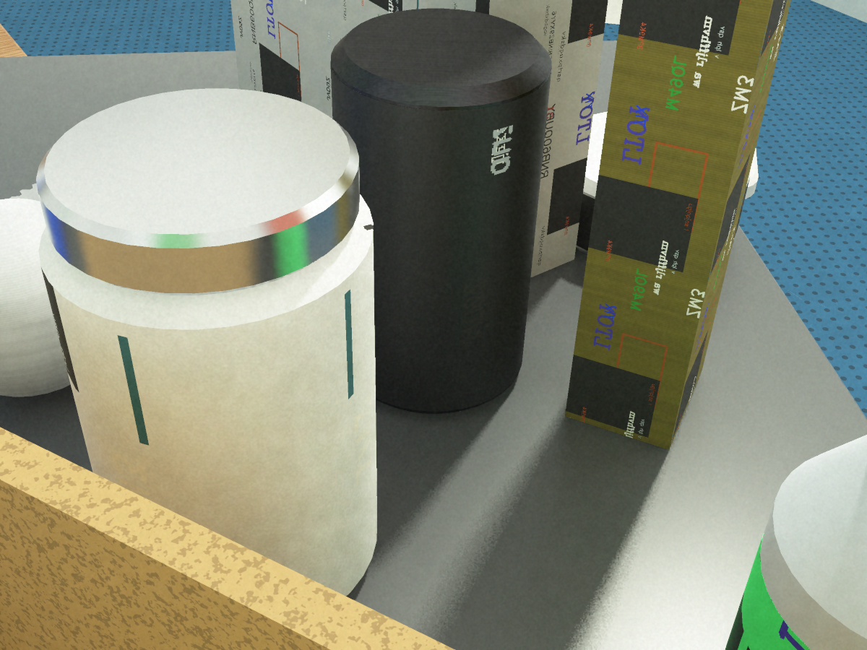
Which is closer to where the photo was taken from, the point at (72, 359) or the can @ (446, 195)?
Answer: the point at (72, 359)
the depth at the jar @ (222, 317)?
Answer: about 21.4 cm
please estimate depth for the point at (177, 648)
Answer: about 17.0 cm
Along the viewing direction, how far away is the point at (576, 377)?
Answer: about 34.7 cm
